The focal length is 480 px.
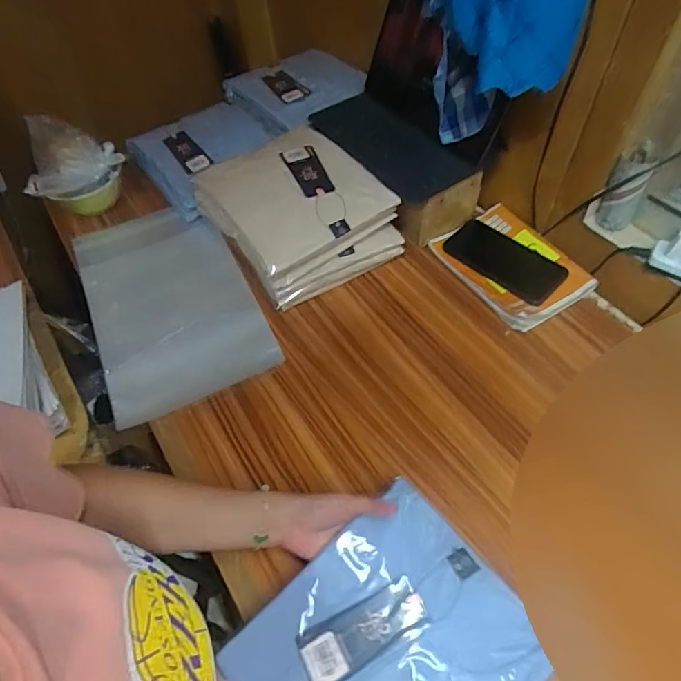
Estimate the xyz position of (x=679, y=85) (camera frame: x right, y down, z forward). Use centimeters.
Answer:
(38.3, -28.8, 54.7)

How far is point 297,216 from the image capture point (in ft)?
2.165

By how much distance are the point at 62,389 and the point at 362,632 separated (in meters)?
0.495

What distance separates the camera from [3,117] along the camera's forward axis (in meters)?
0.916

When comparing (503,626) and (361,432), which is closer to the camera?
(503,626)

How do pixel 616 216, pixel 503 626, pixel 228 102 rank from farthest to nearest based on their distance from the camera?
pixel 228 102 → pixel 616 216 → pixel 503 626

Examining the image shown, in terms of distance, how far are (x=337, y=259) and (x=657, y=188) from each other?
0.427 meters

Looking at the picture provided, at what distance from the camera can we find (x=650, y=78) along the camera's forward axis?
0.524 metres

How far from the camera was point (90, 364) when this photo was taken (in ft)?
2.899

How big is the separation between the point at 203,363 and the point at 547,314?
0.485m

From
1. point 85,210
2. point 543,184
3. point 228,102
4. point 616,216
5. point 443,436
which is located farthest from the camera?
point 228,102

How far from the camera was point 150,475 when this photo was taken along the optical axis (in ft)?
1.490

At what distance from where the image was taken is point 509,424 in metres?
0.615

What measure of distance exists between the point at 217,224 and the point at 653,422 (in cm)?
65.3

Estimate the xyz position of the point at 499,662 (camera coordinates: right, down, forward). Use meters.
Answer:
(0.144, 0.291, 0.449)

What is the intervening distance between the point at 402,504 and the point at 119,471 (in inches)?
11.12

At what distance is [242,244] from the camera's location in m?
0.682

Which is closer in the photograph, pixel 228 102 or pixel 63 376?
pixel 63 376

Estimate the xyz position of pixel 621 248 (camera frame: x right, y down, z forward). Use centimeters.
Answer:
(38.5, -12.7, 66.6)

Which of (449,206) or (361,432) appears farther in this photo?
(449,206)

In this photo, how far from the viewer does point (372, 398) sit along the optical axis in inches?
24.88

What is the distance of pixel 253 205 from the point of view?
0.699 meters

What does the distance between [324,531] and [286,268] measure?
33.3 cm
